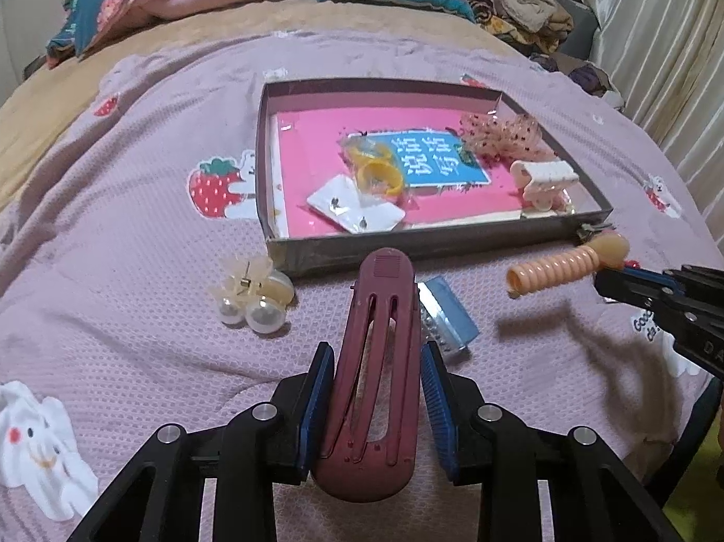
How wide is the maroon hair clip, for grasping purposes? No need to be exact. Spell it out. thirty millimetres
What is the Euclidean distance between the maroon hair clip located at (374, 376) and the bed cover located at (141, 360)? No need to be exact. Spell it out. one hundred forty-two millimetres
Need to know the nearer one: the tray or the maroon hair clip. the maroon hair clip
